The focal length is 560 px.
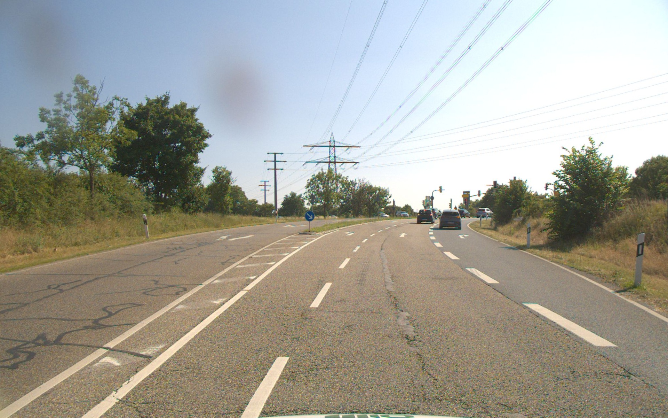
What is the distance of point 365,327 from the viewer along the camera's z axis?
23.8 ft

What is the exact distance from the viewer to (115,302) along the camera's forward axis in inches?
361

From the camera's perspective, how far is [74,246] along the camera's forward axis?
21.9 meters

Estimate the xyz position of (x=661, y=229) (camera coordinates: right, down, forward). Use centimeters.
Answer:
(1113, 77, 1943)

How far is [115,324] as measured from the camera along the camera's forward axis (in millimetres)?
7380

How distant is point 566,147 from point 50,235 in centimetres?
2351

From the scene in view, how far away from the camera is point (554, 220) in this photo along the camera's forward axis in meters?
27.2

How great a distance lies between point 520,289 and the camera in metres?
11.2

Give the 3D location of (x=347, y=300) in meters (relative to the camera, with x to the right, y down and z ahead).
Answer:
(0.13, 1.52, 9.49)

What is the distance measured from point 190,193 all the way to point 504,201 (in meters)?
27.2

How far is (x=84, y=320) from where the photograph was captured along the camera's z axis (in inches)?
303

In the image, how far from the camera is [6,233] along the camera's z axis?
63.4ft

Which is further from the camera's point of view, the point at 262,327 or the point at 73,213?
the point at 73,213

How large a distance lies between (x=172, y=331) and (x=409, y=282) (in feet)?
20.1

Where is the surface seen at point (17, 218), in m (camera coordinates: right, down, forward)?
(-11.53, 0.43, 20.09)

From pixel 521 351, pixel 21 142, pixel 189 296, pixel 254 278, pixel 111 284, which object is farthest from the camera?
pixel 21 142

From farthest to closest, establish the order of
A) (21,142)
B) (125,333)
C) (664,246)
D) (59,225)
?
(21,142) > (59,225) > (664,246) > (125,333)

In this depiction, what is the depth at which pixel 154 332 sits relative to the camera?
22.9 feet

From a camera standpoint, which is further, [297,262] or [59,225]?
[59,225]

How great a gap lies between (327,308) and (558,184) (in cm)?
2180

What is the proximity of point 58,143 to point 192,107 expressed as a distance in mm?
14670

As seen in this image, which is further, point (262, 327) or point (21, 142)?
point (21, 142)

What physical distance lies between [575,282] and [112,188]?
2617 cm
